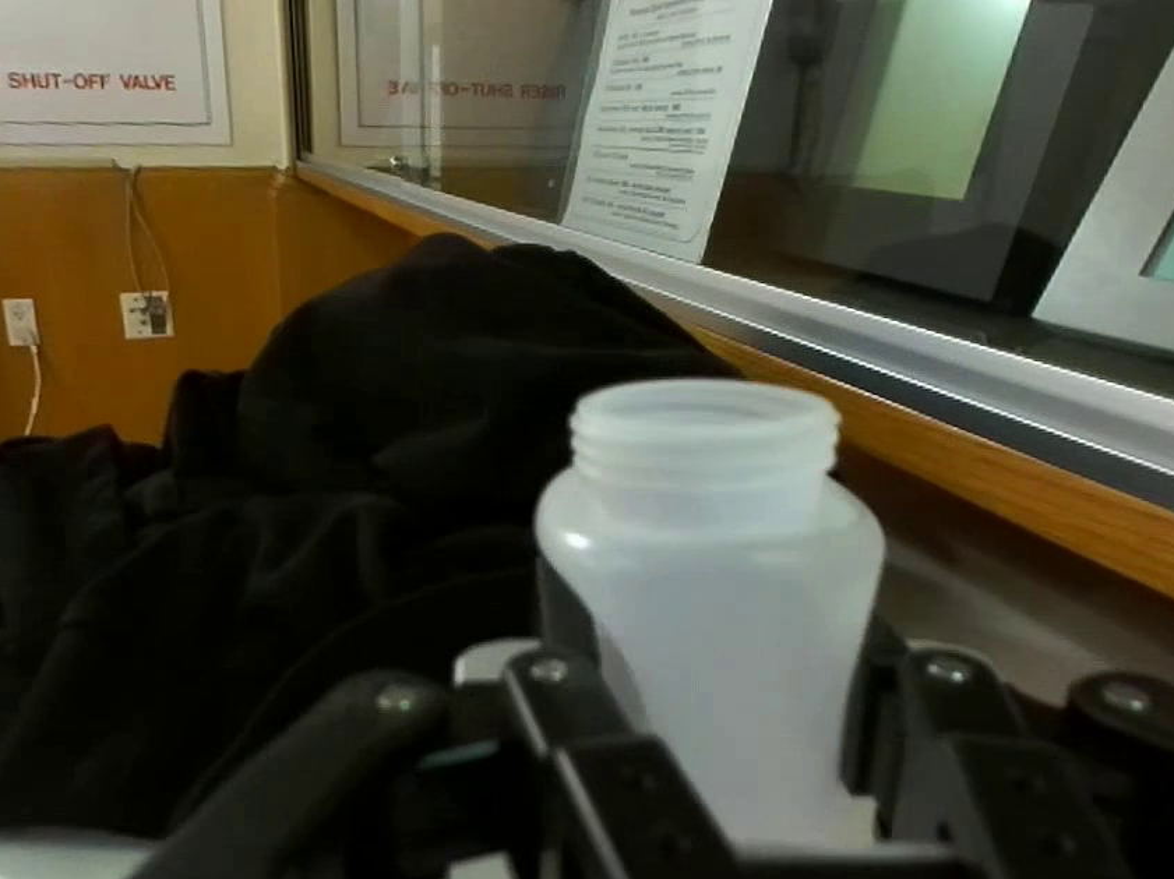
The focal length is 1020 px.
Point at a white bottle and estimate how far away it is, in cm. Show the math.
Location: (714, 557)
Opposite edges: (541, 603), (871, 619)
Span in pixels = √((871 - 541)² + (619 - 603)²) = 330 px
True span ≈ 4.6 cm
Depth = focal length × true span / span in pixels = 1020 × 4.6 / 330 = 14.2 cm
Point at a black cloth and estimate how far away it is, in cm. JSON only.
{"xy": [380, 447], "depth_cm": 42.2}
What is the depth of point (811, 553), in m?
0.14
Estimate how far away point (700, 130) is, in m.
0.80
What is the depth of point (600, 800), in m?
0.09
